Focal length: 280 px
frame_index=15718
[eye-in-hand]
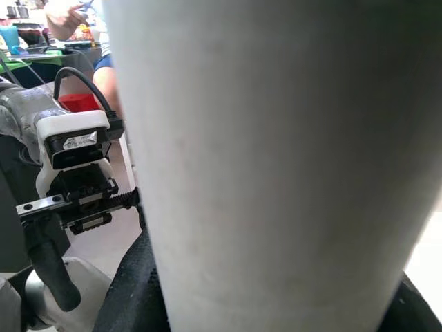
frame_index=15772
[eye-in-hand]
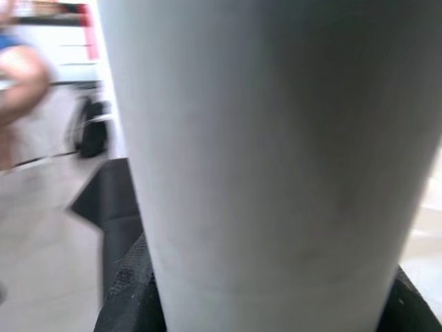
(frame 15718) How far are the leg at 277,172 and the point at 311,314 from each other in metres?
Roughly 0.033 m.
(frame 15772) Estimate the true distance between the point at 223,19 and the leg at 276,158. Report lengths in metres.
It comes to 0.021 m.
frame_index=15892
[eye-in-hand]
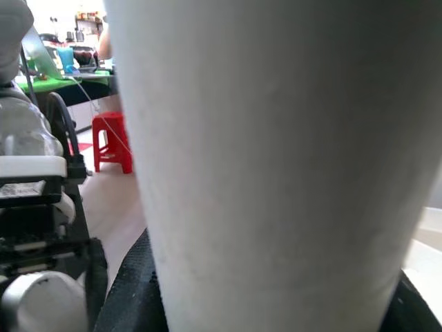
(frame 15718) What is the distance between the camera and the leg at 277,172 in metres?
0.045 m, roughly.
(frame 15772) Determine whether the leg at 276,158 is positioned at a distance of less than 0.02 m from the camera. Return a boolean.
False
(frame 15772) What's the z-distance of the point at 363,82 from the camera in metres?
Roughly 0.039 m.
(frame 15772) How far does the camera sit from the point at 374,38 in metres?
I'd say 0.036 m.
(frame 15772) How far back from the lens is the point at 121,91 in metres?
About 0.050 m from the camera.
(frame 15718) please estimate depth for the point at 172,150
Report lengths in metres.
I'd say 0.049 m.
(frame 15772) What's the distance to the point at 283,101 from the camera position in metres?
Roughly 0.040 m.
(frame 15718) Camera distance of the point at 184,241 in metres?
Depth: 0.055 m.
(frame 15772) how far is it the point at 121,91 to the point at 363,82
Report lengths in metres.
Best guess: 0.040 m.
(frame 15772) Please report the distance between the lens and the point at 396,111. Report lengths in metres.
Around 0.041 m.
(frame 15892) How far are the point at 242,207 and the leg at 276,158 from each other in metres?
That's roughly 0.011 m.
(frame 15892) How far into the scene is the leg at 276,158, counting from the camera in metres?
It's roughly 0.044 m from the lens.
